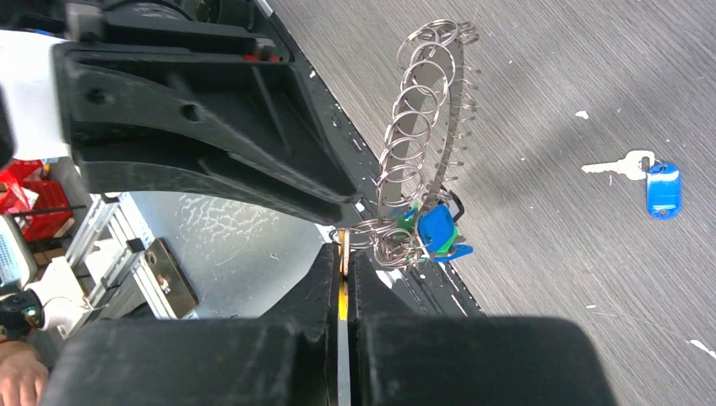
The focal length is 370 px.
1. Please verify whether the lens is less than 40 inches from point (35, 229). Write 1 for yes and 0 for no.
0
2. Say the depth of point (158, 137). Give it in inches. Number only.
6.7
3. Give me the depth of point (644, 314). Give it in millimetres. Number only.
336
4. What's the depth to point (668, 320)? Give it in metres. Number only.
0.329
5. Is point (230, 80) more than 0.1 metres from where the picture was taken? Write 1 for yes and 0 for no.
1
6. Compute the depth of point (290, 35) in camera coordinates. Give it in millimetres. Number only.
471
